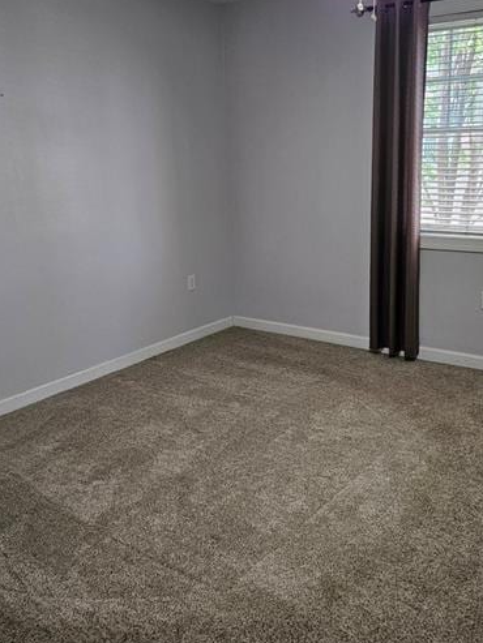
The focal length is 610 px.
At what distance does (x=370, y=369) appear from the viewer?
3.91m

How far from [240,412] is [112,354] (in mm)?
1112

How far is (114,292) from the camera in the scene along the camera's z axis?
4.01m

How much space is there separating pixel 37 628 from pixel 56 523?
1.79 feet

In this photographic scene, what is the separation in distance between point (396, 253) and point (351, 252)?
400mm

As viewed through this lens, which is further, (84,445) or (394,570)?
(84,445)

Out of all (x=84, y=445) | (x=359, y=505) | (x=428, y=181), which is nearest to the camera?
(x=359, y=505)

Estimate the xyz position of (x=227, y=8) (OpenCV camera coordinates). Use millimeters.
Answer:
(-104, -2302, 4328)

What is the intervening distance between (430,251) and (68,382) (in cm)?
239

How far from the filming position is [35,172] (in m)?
3.43

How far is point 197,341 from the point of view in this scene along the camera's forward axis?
15.2 feet

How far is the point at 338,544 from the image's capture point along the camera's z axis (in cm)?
228

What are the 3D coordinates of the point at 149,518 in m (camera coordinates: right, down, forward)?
(-0.35, 0.76, 2.50)

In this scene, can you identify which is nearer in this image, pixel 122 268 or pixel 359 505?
pixel 359 505

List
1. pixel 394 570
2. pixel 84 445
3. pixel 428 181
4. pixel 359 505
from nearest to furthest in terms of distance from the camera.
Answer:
pixel 394 570
pixel 359 505
pixel 84 445
pixel 428 181

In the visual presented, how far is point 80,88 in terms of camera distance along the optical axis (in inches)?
140

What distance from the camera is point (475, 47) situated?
3409 mm

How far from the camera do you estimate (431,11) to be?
11.4 feet

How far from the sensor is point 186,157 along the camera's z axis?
4316mm

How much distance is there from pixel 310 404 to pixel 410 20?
236 cm

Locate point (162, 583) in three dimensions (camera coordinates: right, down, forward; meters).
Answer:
(-0.25, 0.86, 2.14)

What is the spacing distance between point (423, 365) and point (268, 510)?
6.02 feet

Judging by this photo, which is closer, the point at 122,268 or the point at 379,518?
the point at 379,518
